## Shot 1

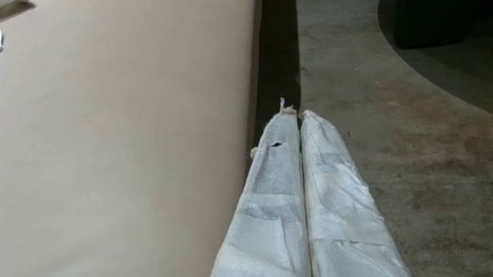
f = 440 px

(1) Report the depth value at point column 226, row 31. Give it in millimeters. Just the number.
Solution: 616
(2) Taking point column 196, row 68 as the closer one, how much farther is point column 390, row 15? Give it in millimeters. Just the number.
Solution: 944
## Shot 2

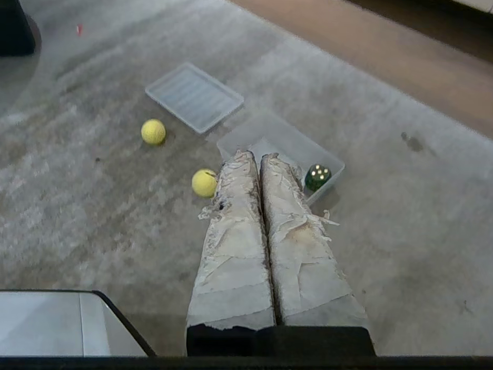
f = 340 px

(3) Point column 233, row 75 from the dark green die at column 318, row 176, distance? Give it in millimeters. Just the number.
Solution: 487
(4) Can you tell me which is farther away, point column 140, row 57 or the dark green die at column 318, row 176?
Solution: point column 140, row 57
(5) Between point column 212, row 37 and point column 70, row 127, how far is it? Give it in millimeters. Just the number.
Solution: 584
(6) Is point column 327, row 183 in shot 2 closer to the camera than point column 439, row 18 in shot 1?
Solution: yes
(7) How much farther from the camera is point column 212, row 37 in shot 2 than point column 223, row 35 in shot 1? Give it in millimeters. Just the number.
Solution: 596
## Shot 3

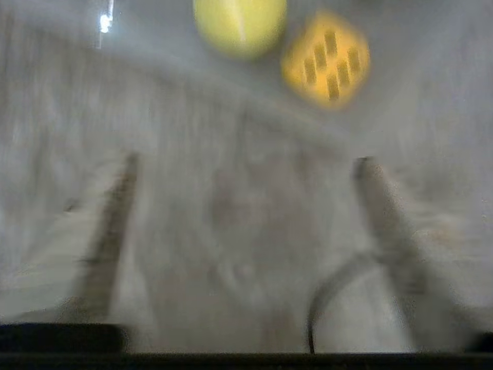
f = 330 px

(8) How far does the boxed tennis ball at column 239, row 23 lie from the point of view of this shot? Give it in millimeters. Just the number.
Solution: 232
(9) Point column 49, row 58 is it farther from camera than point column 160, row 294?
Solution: no
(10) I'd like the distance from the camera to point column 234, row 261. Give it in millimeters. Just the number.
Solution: 393
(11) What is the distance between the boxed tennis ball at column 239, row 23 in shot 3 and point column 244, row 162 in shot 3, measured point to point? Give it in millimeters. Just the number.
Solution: 138
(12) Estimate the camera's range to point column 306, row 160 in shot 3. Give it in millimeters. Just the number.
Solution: 340
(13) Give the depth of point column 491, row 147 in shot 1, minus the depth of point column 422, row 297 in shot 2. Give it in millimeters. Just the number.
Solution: 284
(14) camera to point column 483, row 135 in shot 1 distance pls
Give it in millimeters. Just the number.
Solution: 1030
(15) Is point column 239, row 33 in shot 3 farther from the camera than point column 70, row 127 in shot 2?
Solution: no
